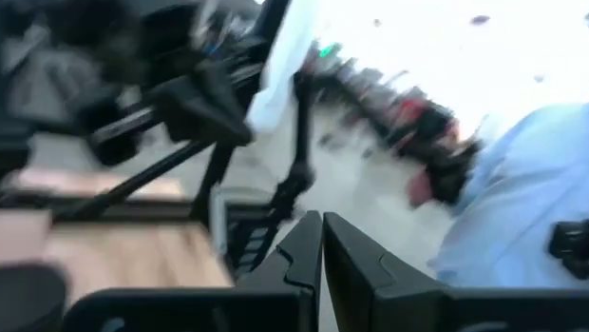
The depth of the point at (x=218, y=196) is 0.65 meters.
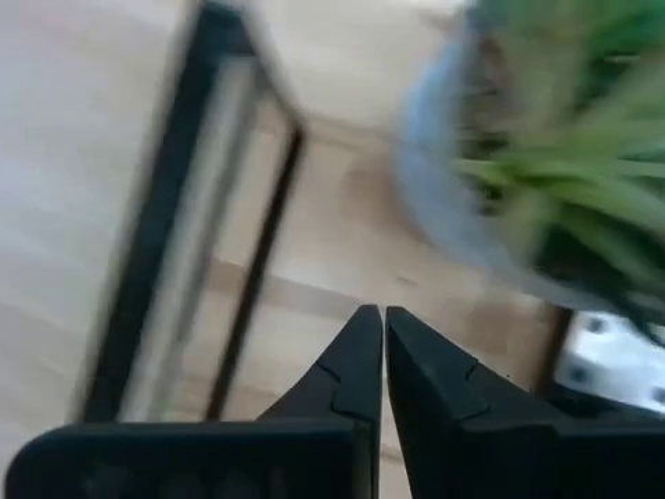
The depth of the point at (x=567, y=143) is 0.14 meters.
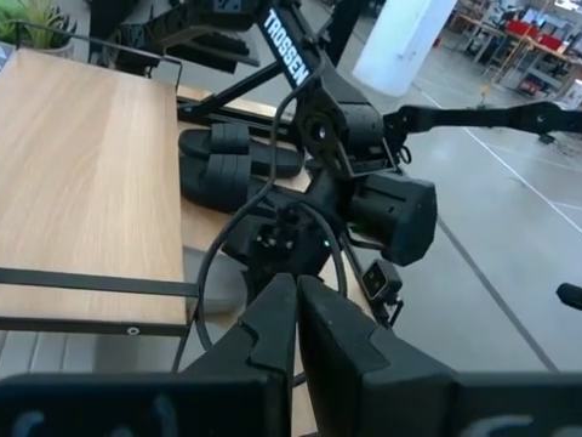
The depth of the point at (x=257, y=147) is 0.59 meters.
